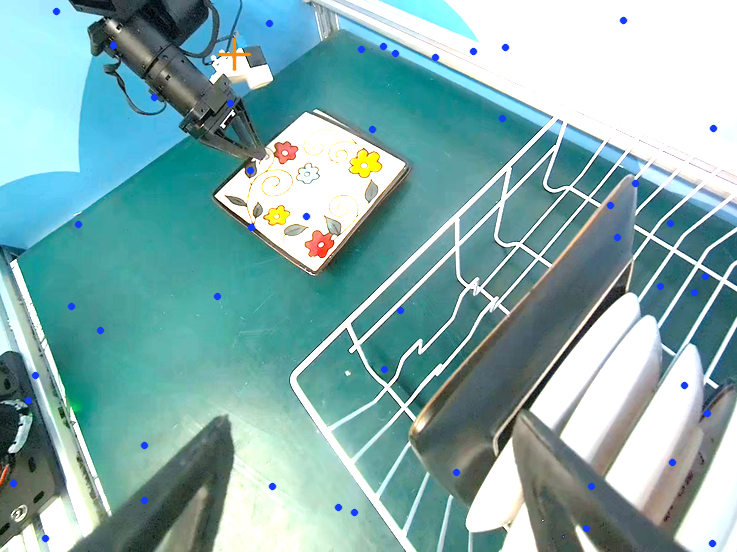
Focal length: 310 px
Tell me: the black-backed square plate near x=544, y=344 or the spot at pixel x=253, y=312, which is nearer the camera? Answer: The black-backed square plate near x=544, y=344
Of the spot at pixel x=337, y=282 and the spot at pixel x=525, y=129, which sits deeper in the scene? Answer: The spot at pixel x=525, y=129
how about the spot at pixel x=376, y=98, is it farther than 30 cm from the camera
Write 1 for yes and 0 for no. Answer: 1
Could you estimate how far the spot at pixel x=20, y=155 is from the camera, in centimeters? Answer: Approximately 45.8 cm
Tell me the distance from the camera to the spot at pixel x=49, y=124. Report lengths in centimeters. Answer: Approximately 45.8 cm
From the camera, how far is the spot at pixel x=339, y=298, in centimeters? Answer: Approximately 40.1 cm
